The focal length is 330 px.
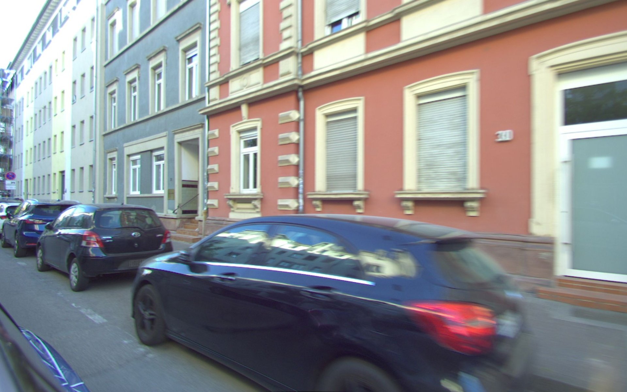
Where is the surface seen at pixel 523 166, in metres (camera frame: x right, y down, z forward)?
(3.32, -0.42, 5.02)

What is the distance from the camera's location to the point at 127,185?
15.4 m

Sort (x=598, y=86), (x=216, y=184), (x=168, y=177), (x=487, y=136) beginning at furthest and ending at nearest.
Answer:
1. (x=168, y=177)
2. (x=216, y=184)
3. (x=598, y=86)
4. (x=487, y=136)

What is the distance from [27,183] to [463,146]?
37.8 meters

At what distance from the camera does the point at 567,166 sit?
4.89 meters

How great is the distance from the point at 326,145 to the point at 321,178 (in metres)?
0.78

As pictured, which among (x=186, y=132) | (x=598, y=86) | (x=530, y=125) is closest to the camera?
(x=530, y=125)

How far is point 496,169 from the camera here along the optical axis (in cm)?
530

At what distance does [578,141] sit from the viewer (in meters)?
4.83

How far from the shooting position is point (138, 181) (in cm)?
1513

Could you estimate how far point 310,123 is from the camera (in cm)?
793

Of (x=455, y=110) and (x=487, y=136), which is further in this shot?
(x=455, y=110)

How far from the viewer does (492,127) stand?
5.32 meters

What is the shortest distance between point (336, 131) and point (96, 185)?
15.6 m

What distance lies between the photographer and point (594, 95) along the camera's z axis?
6.22m

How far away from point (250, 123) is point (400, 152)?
4.49 metres

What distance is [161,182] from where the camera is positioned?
13.4 m

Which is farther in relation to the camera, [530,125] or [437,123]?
[437,123]

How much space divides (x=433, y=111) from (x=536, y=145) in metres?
1.82

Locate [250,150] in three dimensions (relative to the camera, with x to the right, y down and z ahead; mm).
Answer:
(-1668, -1253, 9387)

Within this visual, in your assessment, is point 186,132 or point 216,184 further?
point 186,132

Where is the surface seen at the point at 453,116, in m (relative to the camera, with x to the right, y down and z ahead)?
(2.64, -1.39, 5.93)

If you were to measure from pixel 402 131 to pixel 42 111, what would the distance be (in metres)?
31.6
